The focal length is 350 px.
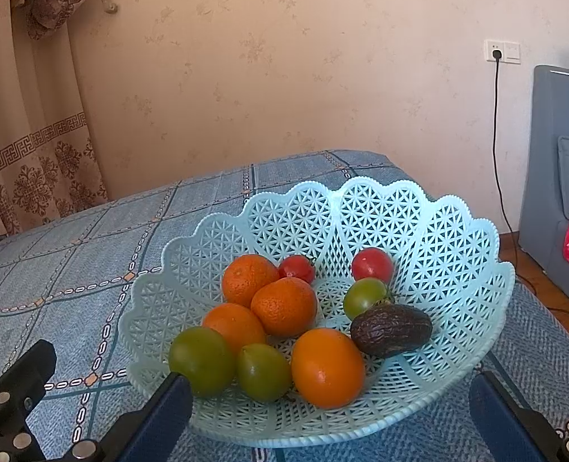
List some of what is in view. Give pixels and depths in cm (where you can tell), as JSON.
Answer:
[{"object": "smaller green fruit", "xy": [366, 298]}, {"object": "tomatoes", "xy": [372, 265], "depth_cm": 21.9}, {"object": "pale blue lattice fruit basket", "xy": [443, 254], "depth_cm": 20.6}, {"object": "socket", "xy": [503, 50], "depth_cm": 102.0}]

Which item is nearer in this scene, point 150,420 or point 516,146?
point 150,420

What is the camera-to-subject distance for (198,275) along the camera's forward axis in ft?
0.784

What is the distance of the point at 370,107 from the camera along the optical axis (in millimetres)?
1138

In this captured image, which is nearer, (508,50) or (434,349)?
(434,349)

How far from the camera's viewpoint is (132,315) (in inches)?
6.88

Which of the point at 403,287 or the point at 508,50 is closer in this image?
the point at 403,287

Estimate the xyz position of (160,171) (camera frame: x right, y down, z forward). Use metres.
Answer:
(-0.452, -0.222, 1.193)

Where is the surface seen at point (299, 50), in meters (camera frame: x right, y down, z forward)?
(0.031, -0.603, 1.041)

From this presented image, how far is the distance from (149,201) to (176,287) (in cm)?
33.7

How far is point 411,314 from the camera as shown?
0.158m

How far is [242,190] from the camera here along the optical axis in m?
0.449

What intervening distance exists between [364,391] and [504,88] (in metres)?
1.407

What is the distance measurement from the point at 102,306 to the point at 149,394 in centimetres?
20.3

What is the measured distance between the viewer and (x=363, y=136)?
3.880 ft

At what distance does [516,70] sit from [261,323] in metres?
1.448

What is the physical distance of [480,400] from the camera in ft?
0.282

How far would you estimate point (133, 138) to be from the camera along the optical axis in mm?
1130
